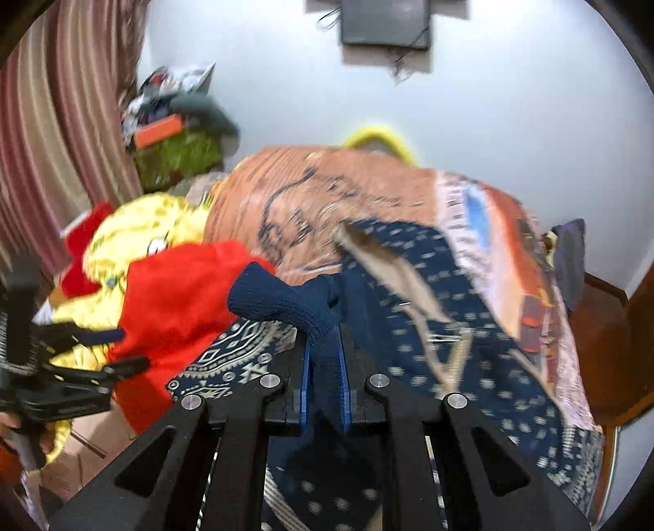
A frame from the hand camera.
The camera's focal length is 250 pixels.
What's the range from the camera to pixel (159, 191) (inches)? 50.2 in
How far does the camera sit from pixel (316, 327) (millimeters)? 114 mm
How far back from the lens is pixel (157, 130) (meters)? 0.951 m
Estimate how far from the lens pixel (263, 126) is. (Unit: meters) 1.265 m
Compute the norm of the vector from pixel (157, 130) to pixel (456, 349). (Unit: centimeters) 144.9 cm
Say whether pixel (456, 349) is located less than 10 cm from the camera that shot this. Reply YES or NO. NO
